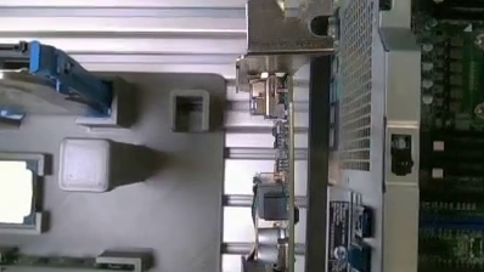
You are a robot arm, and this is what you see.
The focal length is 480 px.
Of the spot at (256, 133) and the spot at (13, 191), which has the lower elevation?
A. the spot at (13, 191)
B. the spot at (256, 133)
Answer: B. the spot at (256, 133)
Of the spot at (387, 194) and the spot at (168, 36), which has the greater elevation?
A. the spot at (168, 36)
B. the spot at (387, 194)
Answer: B. the spot at (387, 194)
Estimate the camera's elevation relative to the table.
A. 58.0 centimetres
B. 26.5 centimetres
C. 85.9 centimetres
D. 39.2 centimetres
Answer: D. 39.2 centimetres
